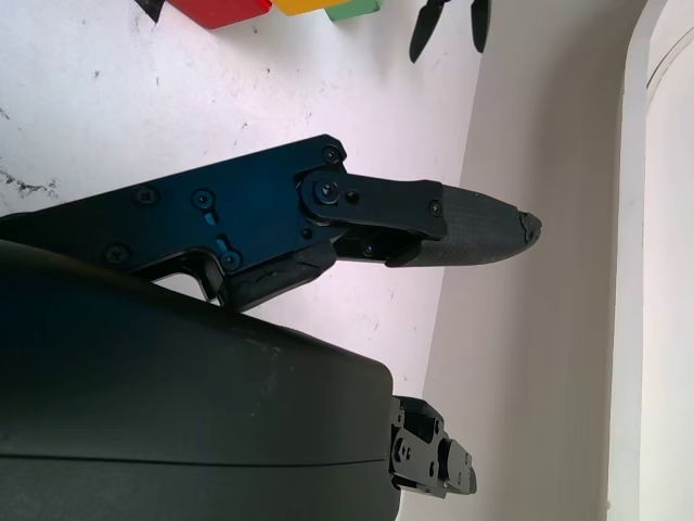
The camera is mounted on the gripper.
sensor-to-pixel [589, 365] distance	826 millimeters
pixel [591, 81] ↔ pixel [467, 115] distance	479 millimeters
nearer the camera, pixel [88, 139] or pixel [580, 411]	Pixel [88, 139]
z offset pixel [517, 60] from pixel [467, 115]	294 millimeters
